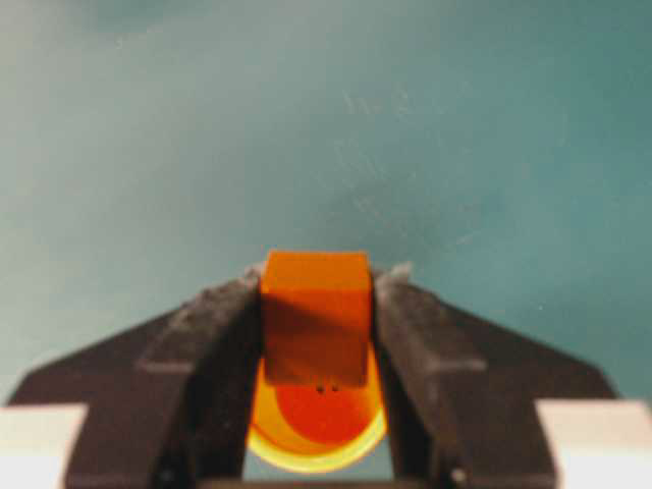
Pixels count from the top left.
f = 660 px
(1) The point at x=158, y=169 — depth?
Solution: That's 301 mm.
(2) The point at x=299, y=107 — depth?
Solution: That's 299 mm.
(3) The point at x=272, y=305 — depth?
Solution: That's 147 mm.
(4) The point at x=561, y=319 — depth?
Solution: That's 260 mm.
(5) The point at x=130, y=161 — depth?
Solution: That's 304 mm.
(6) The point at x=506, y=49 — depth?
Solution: That's 293 mm.
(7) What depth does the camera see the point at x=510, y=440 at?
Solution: Somewhere near 75 mm.
